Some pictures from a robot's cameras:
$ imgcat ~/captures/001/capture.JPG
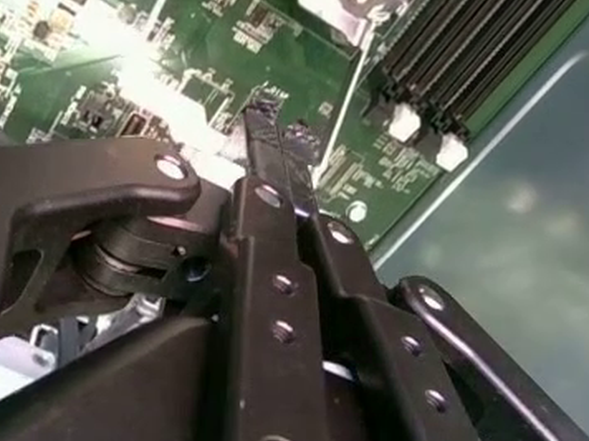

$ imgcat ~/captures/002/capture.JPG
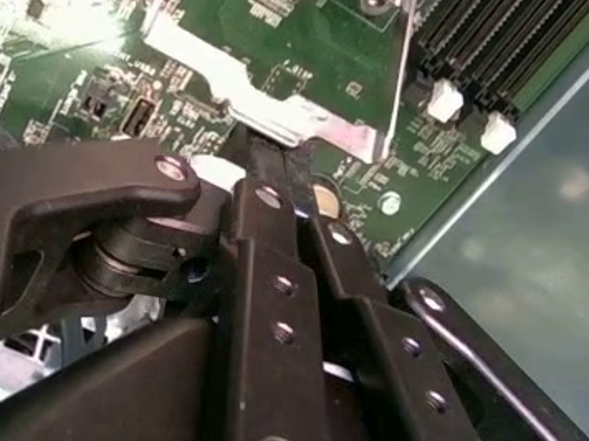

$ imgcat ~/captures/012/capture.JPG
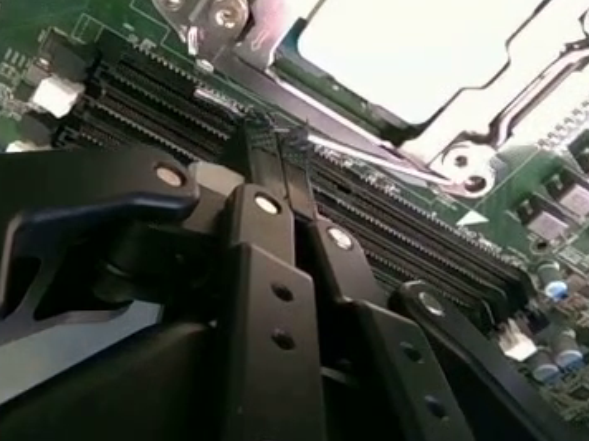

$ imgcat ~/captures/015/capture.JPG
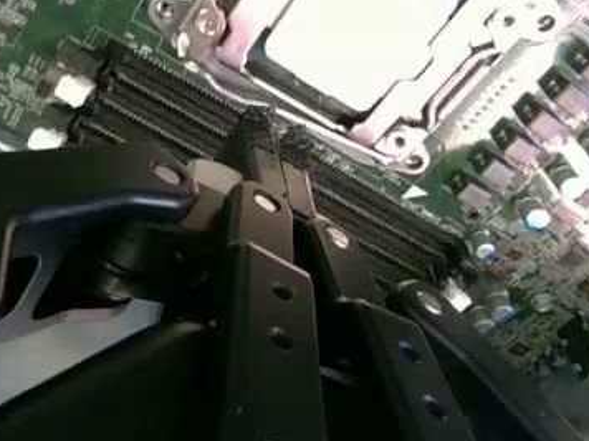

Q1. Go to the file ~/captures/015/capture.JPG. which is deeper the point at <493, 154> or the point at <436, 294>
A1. The point at <493, 154>

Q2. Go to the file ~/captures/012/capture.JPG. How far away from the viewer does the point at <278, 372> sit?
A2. Around 0.077 metres

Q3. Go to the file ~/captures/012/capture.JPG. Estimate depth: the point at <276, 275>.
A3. Around 0.096 metres

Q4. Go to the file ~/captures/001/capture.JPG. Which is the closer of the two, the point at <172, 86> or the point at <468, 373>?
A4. The point at <468, 373>

